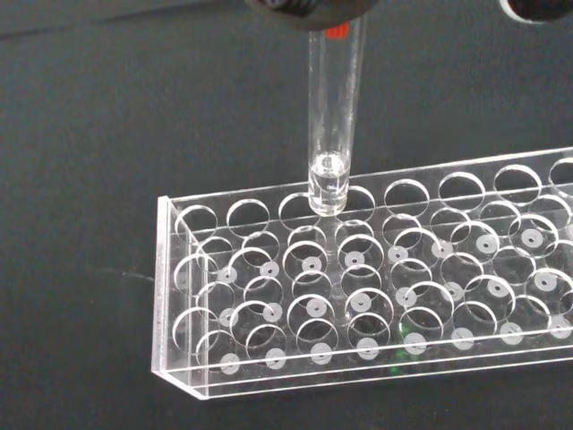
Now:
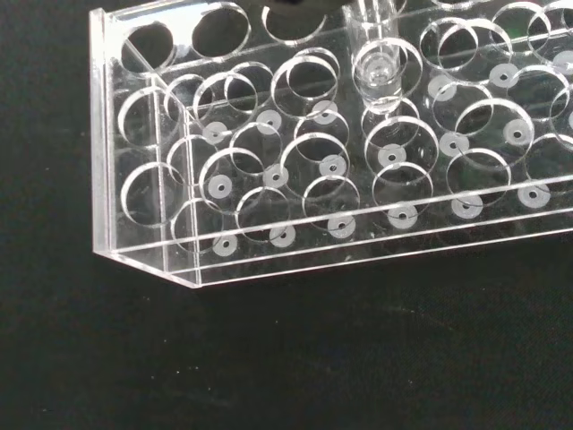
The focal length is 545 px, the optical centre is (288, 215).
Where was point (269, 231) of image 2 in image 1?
[265, 356]
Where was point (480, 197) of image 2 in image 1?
[424, 339]
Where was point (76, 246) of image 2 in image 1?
[109, 361]
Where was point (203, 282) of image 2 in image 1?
[210, 395]
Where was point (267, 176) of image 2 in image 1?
[266, 312]
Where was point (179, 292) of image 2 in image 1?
[191, 403]
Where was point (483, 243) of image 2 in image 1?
[427, 374]
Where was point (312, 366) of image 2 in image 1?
out of view
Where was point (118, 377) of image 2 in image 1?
out of view
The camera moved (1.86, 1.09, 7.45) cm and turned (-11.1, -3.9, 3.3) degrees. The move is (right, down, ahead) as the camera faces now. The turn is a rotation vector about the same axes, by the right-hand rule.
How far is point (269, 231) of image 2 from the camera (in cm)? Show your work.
Same point in image 1: (265, 356)
Lens distortion: small
With the camera's turn undone = (265, 356) rotated by (11.1, 3.9, -3.3) degrees = (307, 247)
Shift in x = 307 − 269 = 38 px
Pixels from centre = 307 − 288 = 19 px
Depth = (focal length × move right − pixels from centre × move ahead) / shift = (545 × 1.86 − 19 × 7.45) / 38 = (1013.7 − 141.55) / 38 = 872.15 / 38 = 23.0 cm
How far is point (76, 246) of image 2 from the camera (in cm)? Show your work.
Same point in image 1: (109, 361)
Lens distortion: small
With the camera's turn undone = (109, 361) rotated by (11.1, 3.9, -3.3) degrees = (160, 259)
Shift in x = 160 − 76 = 84 px
Pixels from centre = 160 − 288 = -128 px
Depth = (focal length × move right − pixels from centre × move ahead) / shift = (545 × 1.86 − (-128) × 7.45) / 84 = (1013.7 − (-953.6)) / 84 = 1967.3 / 84 = 23.4 cm
